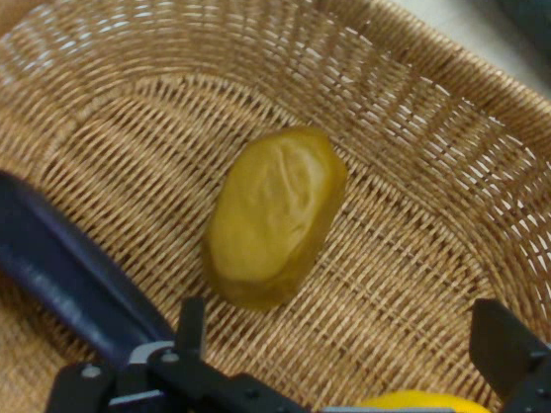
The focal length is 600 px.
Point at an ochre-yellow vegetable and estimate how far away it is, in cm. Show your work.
Pixel: (277, 218)
Endpoints: (232, 303), (313, 127)
Size in the image = √((313 − 232)² + (303 − 127)²) = 194 px
True size ≈ 9.1 cm
Distance from the camera = focal length × true size / size in the image = 600 × 9.1 / 194 = 28.1 cm
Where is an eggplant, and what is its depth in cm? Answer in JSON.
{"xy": [47, 257], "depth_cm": 28.8}
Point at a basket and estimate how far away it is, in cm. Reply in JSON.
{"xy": [164, 48], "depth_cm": 34.3}
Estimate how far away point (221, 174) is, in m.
0.33
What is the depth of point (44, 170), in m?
0.34
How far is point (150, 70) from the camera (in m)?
0.35
